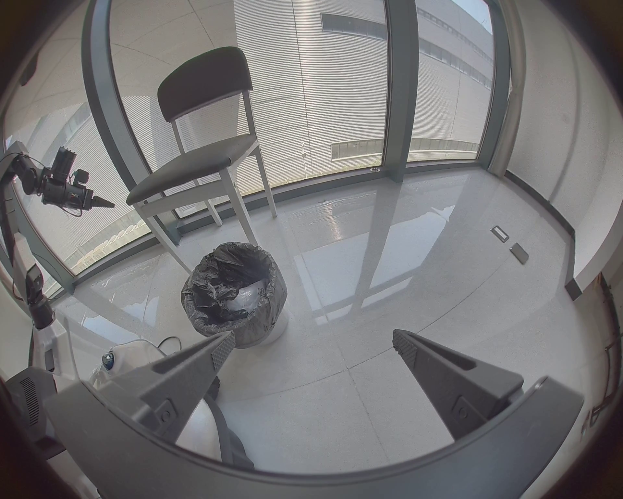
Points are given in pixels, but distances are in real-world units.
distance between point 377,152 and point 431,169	0.56 m
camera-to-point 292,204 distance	0.96 m
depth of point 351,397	0.37 m
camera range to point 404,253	0.65 m
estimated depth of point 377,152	1.02 m
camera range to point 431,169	1.13 m
